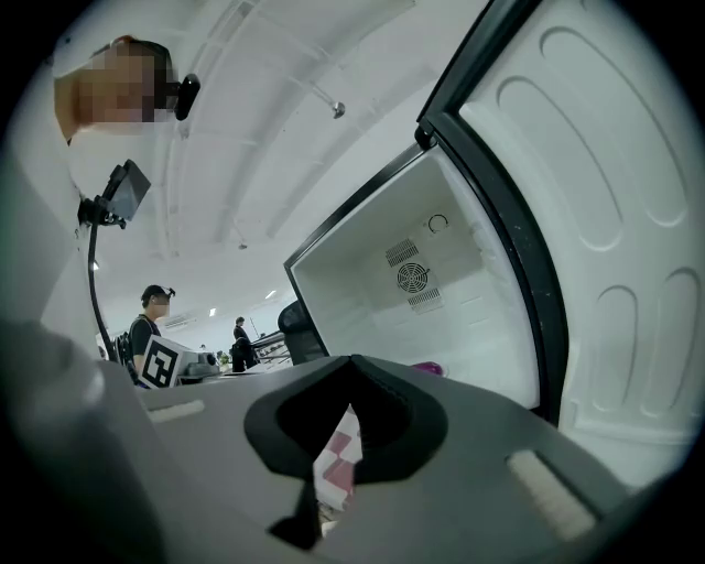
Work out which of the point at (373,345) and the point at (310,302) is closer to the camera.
the point at (310,302)

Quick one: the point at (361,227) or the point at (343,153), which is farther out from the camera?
the point at (343,153)

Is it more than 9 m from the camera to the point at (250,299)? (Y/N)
N

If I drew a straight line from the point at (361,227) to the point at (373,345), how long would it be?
0.36 m

